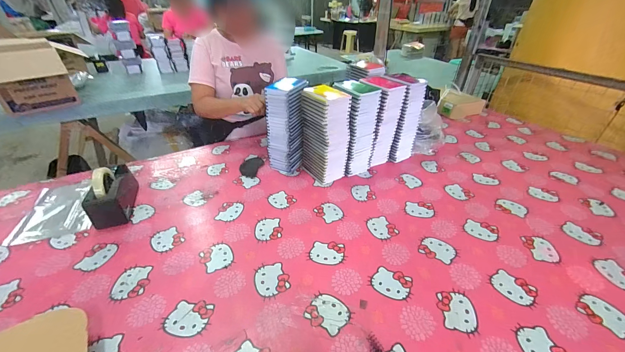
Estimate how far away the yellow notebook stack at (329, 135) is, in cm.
85.0
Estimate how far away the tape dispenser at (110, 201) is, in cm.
76.8
